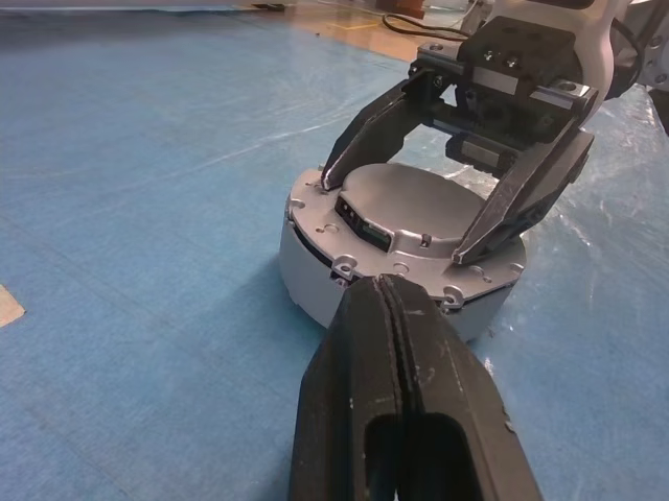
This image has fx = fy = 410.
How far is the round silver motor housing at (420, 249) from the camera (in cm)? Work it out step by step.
Actual span ≈ 8.8 cm
Edge pixels: (281, 236), (524, 260)
Apparent span = √((524 − 281)² + (260 − 236)²) = 244 px
Depth = focal length × actual span / apparent span = 410 × 8.8 / 244 = 14.8 cm
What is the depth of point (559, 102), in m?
0.150
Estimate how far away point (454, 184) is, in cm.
17.7
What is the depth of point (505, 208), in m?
0.134
